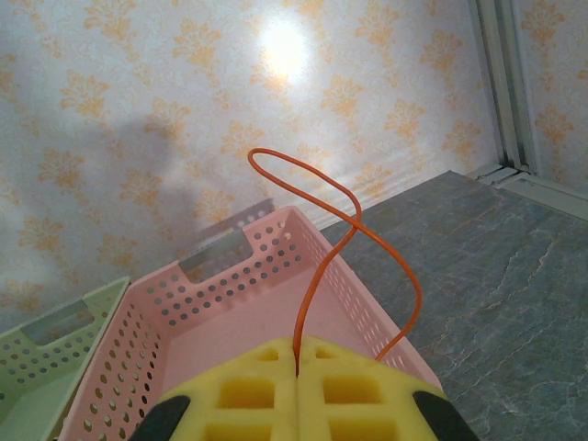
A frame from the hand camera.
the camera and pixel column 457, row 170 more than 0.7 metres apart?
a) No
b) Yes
a) No
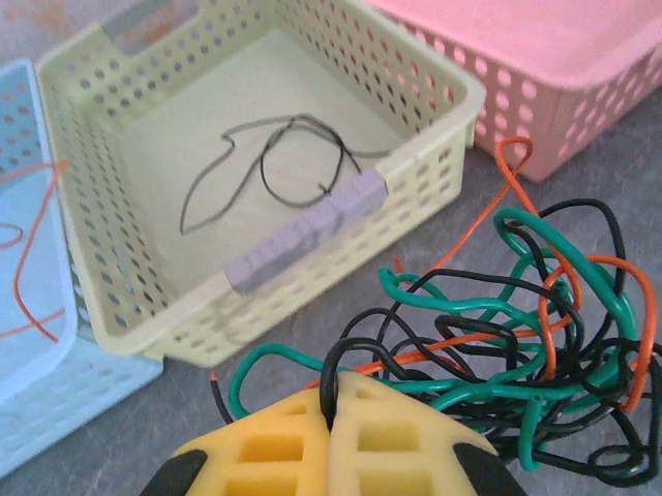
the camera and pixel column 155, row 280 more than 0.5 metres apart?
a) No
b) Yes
a) No
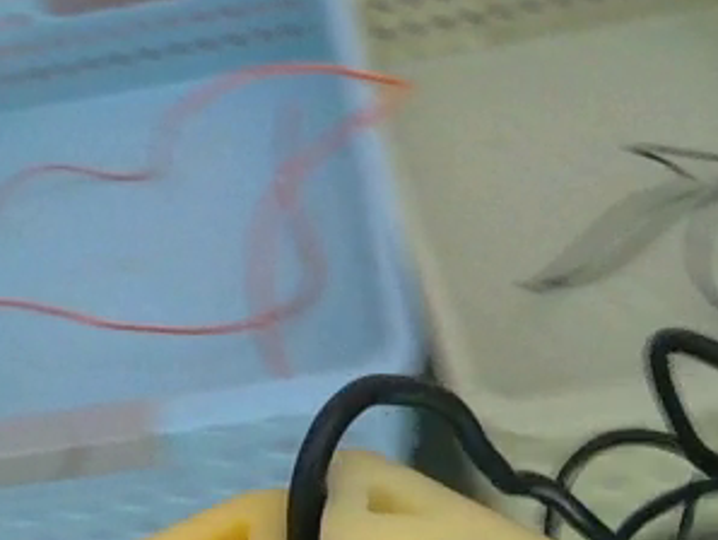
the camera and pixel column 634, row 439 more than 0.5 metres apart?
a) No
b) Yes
a) No
